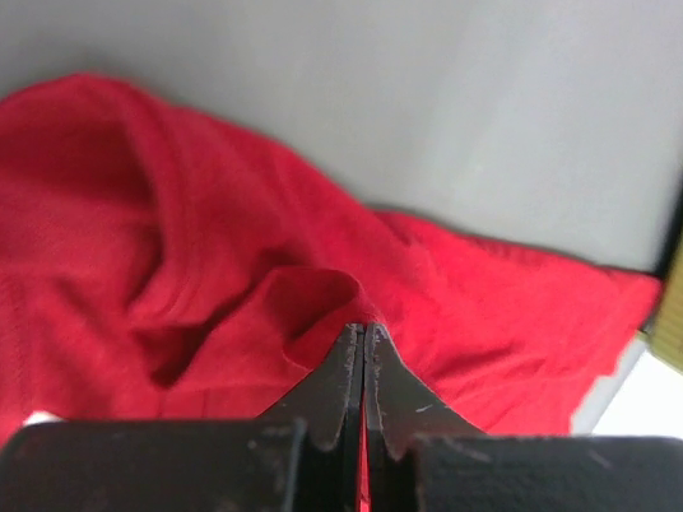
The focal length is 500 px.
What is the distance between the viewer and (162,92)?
6.21 inches

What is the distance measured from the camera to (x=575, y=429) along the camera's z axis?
0.033 m

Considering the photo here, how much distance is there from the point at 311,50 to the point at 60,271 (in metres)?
0.112

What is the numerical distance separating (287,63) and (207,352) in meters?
0.112

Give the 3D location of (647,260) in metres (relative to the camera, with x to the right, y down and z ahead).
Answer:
(0.331, 0.005, 0.521)

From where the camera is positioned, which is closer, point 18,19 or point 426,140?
point 18,19

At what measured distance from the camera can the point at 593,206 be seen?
0.380 meters

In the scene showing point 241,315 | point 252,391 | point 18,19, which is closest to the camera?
point 18,19

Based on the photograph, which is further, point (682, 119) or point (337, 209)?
point (682, 119)

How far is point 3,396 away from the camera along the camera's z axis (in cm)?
16.5

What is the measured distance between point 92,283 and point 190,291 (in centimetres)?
3.1

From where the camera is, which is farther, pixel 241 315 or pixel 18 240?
pixel 241 315

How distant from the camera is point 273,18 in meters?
0.168

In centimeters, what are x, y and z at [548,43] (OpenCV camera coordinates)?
(10.9, -11.1, 25.8)

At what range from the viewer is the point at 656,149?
1.328 feet

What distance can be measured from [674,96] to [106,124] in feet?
1.357

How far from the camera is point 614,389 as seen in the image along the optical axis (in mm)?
703

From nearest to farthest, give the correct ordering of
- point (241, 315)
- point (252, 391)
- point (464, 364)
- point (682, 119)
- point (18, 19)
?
1. point (18, 19)
2. point (241, 315)
3. point (252, 391)
4. point (464, 364)
5. point (682, 119)

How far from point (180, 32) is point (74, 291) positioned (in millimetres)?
88

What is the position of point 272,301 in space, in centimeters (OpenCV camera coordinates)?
(-2.7, 1.8, 19.8)

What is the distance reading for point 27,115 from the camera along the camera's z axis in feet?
0.437

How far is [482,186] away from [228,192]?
16.4cm

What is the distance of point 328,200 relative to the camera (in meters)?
0.205
